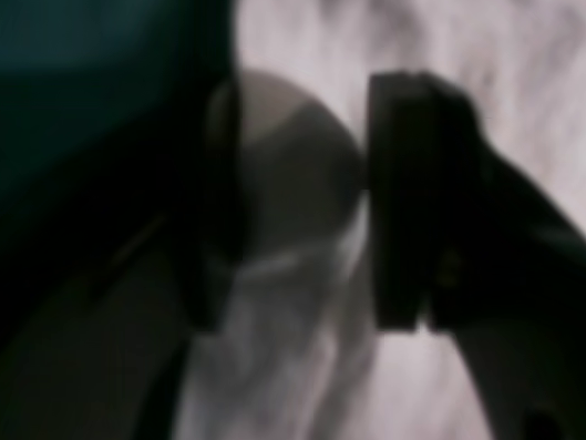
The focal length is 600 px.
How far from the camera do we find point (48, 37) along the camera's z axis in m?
0.107

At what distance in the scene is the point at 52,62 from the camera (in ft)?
0.354

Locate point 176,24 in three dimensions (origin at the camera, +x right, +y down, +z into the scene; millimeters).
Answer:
(-23, -39, 119)

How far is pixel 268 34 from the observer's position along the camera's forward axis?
12.7 centimetres

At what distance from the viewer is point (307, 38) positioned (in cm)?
12.8

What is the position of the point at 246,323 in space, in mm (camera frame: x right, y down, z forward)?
(-9, 21, 129)

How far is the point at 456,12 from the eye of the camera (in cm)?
14.6

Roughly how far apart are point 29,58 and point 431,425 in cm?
13.0

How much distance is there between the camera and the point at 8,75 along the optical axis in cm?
10.4

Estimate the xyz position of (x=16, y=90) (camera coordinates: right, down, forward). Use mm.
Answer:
(-48, -23, 106)

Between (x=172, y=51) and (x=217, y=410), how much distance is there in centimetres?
7.4

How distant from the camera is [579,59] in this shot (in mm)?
183

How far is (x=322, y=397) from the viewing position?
14.2 cm

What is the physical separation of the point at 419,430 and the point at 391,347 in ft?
0.086

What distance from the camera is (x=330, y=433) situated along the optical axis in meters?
0.145
